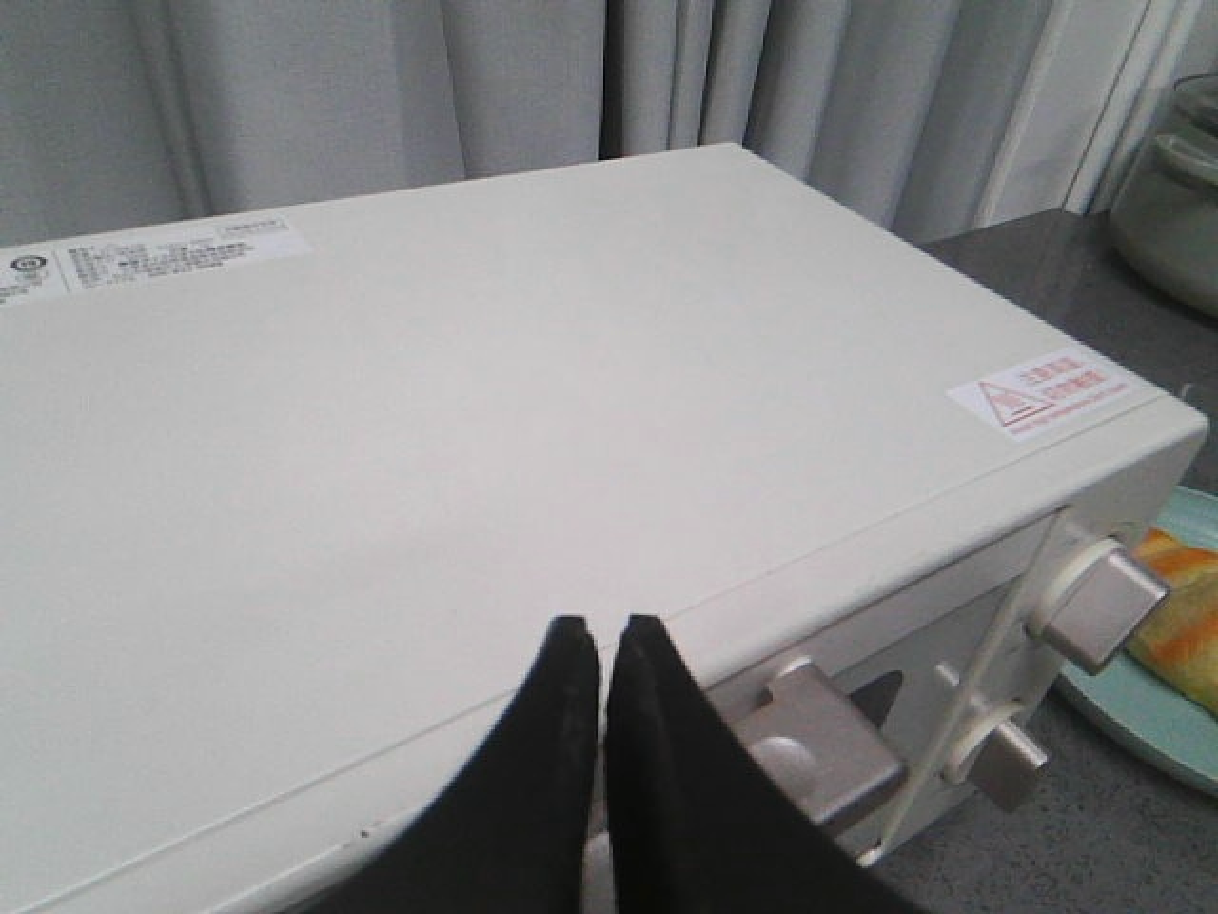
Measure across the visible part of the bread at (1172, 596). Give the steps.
True size ≈ 7.1 cm
Edge pixels: (1172, 539), (1172, 684)
Size in pixels = 684 − 539 = 145 px
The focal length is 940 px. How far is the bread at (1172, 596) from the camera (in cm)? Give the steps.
Depth = focal length × true size / size in pixels = 940 × 7.1 / 145 = 46.0 cm
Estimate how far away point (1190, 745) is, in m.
0.399
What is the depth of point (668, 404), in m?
0.230
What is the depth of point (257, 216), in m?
0.282
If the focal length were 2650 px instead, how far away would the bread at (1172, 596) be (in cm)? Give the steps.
Depth = focal length × true size / size in pixels = 2650 × 7.1 / 145 = 129.8 cm
